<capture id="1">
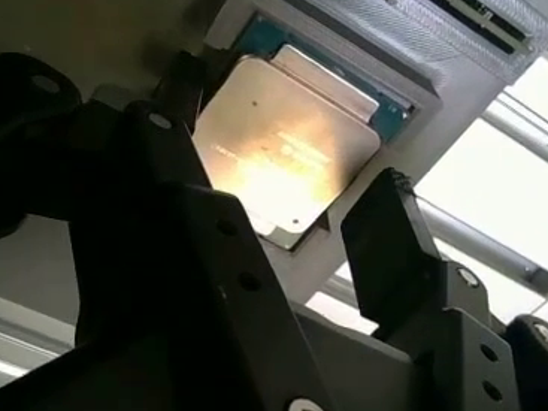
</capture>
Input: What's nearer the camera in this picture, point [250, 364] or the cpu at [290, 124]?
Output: It's point [250, 364].
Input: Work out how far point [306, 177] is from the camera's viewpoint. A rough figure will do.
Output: Estimated at 15 cm.
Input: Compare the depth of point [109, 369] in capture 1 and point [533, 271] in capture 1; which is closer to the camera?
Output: Point [109, 369] in capture 1 is nearer the lens.
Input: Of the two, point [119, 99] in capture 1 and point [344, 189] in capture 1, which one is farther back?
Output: Point [344, 189] in capture 1, it's more distant.
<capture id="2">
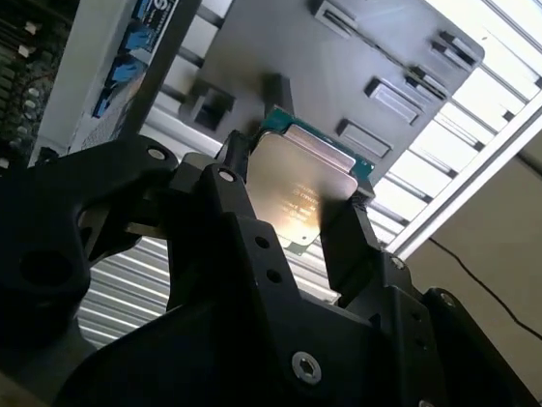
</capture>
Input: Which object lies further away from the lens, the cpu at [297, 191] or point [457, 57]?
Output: Point [457, 57] is farther.
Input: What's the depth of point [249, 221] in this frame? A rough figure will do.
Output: 9 cm.
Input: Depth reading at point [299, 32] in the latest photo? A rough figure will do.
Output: Close to 33 cm.
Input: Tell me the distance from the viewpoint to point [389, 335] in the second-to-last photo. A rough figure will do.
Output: Point [389, 335] in the second-to-last photo sits about 12 cm away.
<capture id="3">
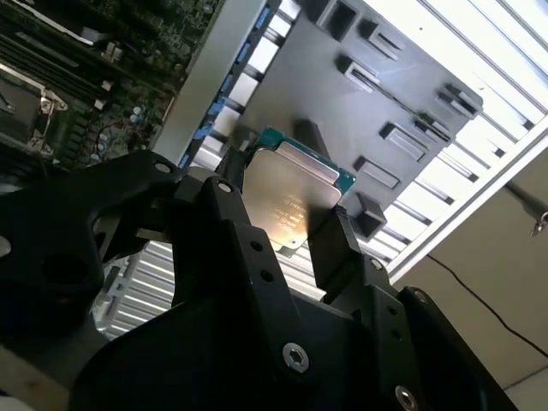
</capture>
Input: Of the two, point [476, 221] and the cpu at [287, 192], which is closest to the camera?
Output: The cpu at [287, 192], it seems.
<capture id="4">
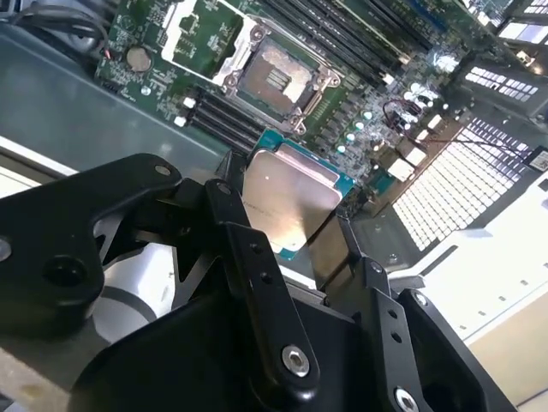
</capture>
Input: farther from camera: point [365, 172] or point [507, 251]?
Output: My answer is point [507, 251].
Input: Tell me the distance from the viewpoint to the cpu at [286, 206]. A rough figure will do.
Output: It's about 14 cm away.
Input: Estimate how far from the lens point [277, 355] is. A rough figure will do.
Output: About 6 cm from the camera.
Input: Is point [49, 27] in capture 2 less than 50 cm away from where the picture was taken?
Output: yes
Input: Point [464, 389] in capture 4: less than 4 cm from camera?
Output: no
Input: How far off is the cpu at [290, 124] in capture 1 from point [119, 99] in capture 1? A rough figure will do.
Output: ~4 cm
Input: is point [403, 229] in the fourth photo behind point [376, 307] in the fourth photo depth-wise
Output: yes
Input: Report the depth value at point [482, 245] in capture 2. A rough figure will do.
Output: That's 155 cm.
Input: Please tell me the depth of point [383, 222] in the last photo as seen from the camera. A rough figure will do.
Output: 33 cm from the camera.
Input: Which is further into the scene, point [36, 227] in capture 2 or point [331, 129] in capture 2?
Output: Point [331, 129] in capture 2 is farther.
